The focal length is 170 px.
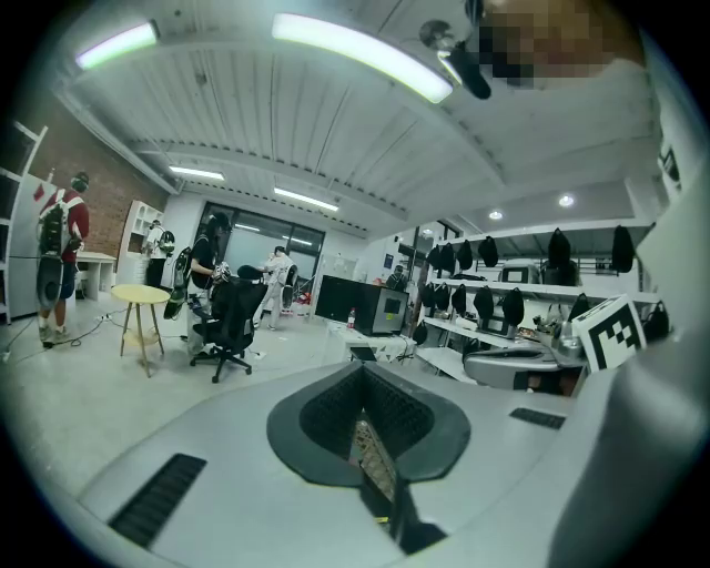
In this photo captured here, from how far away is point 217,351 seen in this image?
1.477 m

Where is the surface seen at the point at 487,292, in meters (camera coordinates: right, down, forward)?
(0.969, 0.086, 1.073)

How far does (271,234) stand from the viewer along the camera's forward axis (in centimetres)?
403.7

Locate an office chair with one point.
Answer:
[226, 315]

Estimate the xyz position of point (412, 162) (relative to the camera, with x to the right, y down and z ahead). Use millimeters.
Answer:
(685, -1511, 1819)

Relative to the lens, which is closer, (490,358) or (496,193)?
(490,358)

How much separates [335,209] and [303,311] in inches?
98.83

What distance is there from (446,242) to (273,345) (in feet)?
8.718

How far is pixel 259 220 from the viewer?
3.892m

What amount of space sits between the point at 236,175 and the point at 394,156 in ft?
10.308

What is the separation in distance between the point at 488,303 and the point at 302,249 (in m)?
4.269

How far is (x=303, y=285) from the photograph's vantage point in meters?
4.333

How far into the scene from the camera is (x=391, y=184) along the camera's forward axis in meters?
2.404

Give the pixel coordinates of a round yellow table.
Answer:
[140,294]

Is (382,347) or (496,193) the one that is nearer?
(382,347)

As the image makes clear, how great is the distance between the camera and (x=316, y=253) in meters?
4.517

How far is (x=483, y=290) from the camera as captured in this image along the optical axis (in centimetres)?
109.4

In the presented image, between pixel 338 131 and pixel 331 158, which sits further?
pixel 331 158

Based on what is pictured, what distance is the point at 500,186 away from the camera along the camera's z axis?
1449 mm
